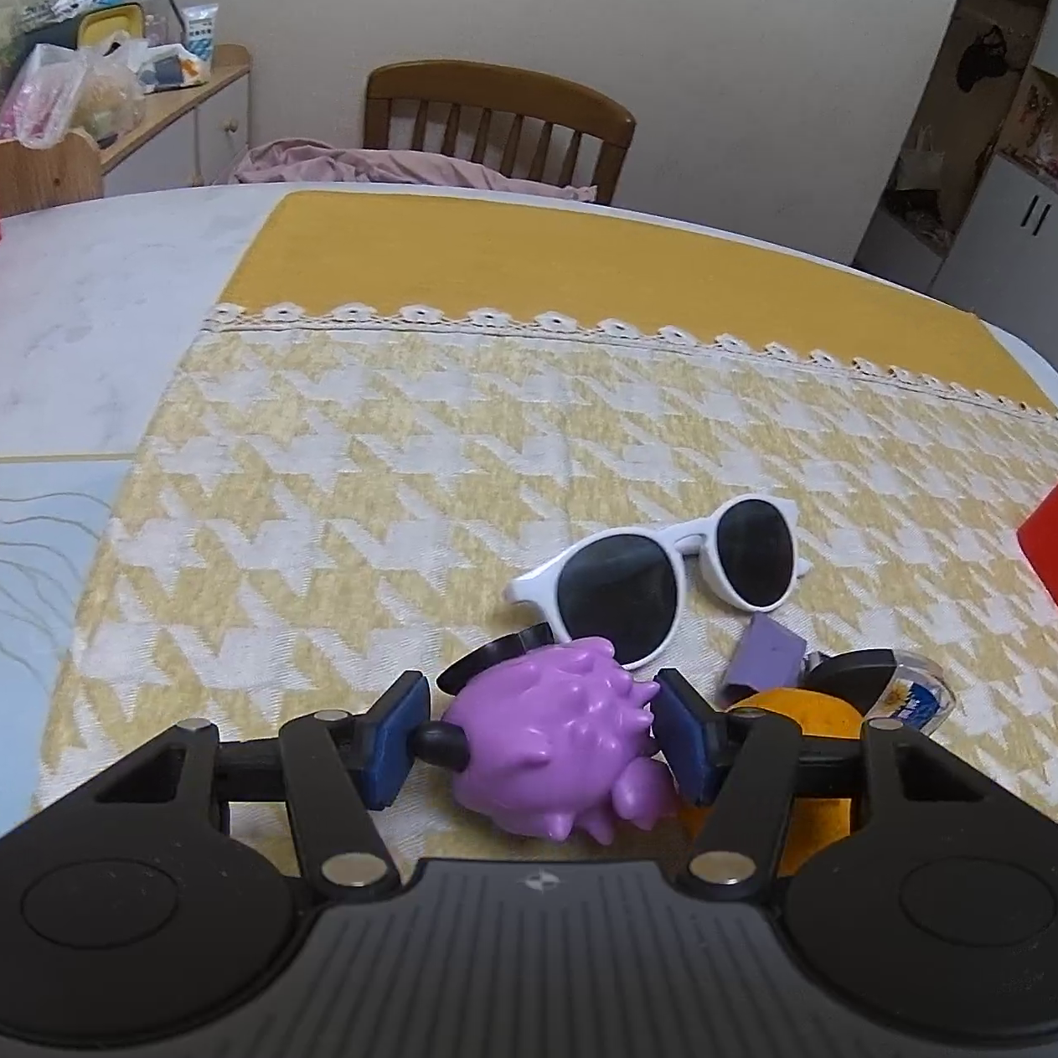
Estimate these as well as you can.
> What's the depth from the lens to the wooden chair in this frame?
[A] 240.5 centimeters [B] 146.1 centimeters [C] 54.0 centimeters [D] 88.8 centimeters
D
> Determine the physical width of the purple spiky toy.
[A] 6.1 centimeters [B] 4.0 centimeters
B
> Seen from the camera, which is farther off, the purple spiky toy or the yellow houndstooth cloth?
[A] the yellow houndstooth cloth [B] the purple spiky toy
A
